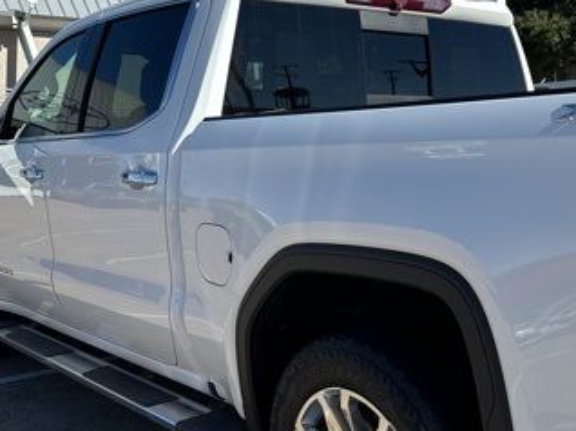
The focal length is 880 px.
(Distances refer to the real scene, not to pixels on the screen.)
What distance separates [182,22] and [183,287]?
1075mm

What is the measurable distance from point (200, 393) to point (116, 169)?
0.95 metres

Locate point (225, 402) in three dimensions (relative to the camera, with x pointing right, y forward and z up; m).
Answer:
(-0.23, 3.27, -0.70)

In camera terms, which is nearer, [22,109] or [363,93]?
[363,93]

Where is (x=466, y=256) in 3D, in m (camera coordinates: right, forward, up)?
(0.43, 2.07, -0.10)

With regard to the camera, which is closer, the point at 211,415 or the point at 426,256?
the point at 426,256

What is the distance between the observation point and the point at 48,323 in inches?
180

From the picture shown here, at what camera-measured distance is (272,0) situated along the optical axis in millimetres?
3510

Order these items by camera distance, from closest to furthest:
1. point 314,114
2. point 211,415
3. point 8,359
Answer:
1. point 314,114
2. point 211,415
3. point 8,359

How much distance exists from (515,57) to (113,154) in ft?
6.86

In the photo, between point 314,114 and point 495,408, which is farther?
point 314,114

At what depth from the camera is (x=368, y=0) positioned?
381 centimetres

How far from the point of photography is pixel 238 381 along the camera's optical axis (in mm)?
2934

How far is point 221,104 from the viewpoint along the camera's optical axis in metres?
3.29

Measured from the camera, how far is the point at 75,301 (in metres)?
4.12

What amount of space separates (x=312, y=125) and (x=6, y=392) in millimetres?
3448

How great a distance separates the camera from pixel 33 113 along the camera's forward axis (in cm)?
466

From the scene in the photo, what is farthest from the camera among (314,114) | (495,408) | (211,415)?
(211,415)

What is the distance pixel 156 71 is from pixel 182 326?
105 cm

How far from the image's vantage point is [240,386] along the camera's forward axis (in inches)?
115

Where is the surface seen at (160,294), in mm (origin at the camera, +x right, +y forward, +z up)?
(-481, 3356, -301)

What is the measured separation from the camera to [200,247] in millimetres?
3064

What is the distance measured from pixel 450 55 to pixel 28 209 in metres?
2.19
